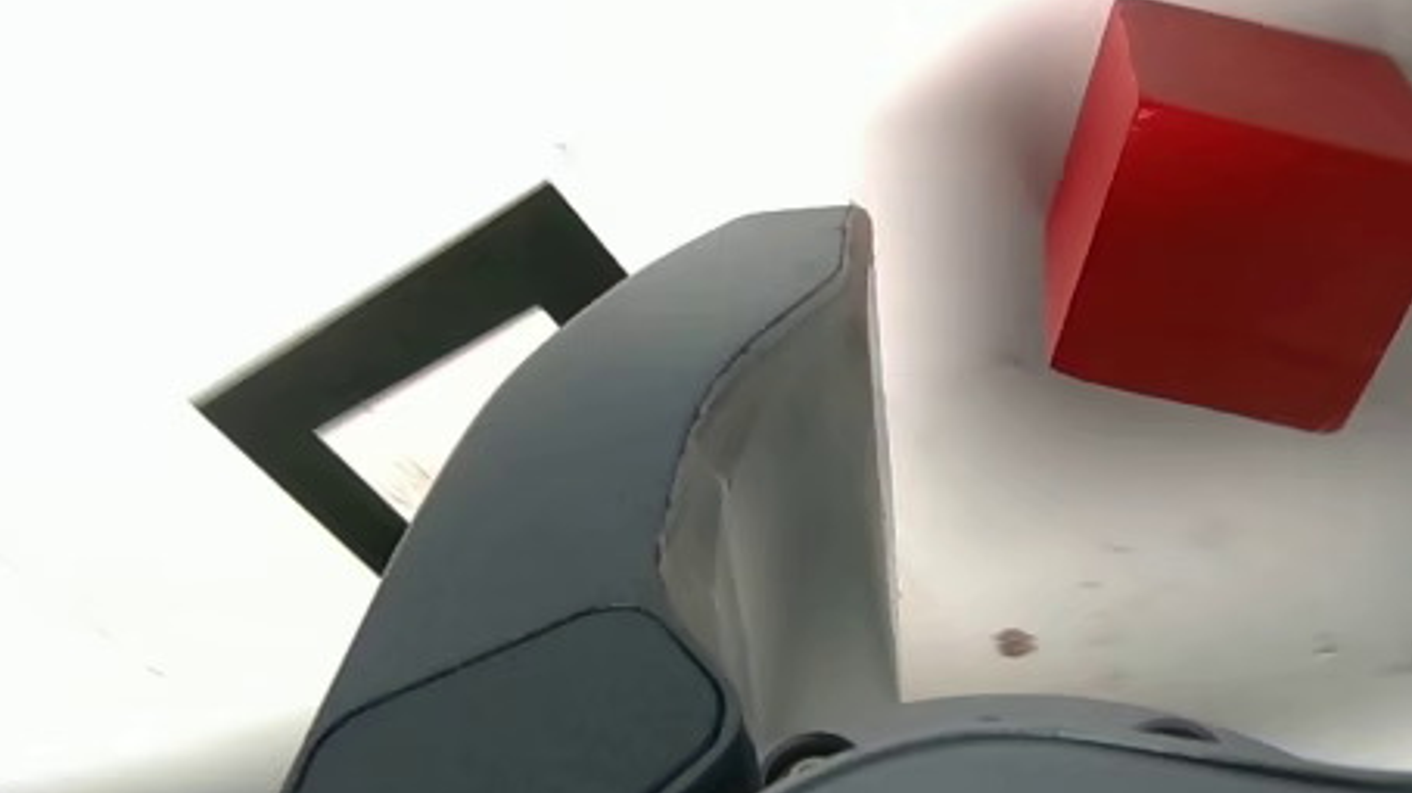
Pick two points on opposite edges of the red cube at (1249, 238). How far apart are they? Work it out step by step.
Real size: about 5.2 cm
Edge pixels: (1211, 405), (1296, 36)
Apparent size = sqrt((1296 - 1211)^2 + (405 - 36)^2) = 379 px
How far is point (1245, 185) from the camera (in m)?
0.143
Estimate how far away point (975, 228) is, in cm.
19.5
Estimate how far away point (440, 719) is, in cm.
7.1
